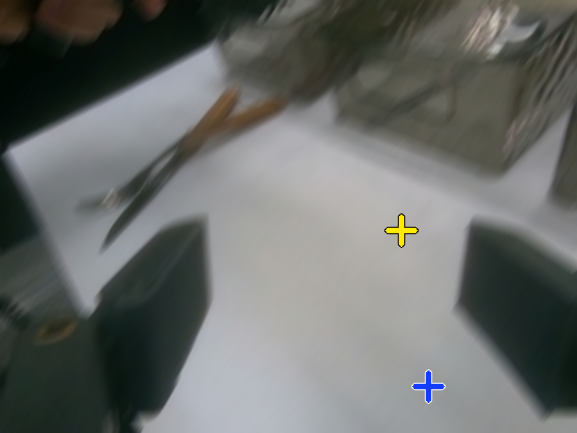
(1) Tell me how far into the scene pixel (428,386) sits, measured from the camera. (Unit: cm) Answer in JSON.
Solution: {"result_cm": 16.8}
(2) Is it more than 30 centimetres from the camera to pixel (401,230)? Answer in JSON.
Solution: {"result": false}
